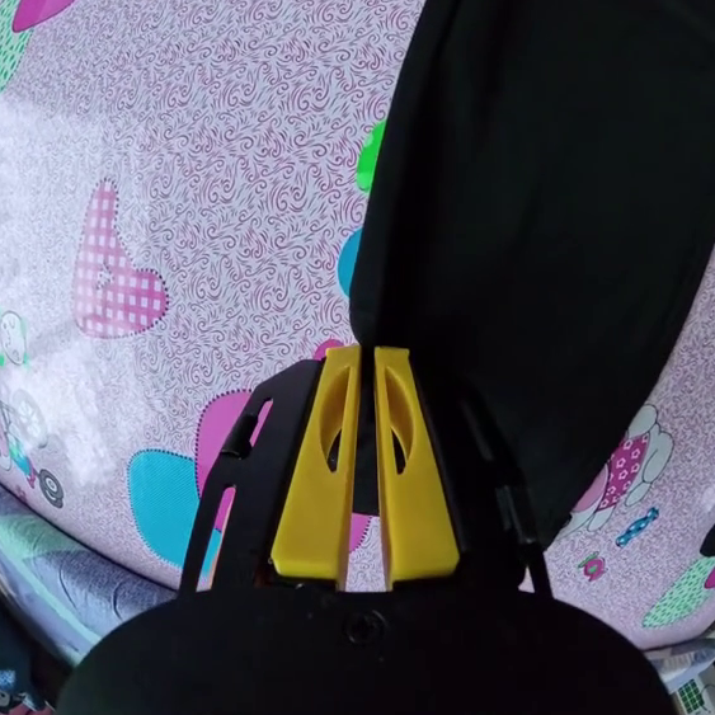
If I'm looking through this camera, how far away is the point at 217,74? ~7.0 inches
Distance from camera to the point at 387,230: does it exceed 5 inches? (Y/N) Y
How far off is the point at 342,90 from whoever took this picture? ~7.0 inches
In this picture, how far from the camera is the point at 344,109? ~7.1 inches
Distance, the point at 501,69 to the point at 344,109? ~3.8 inches
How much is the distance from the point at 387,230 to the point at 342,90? ~3.6 inches
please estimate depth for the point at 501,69 ~6.3 inches
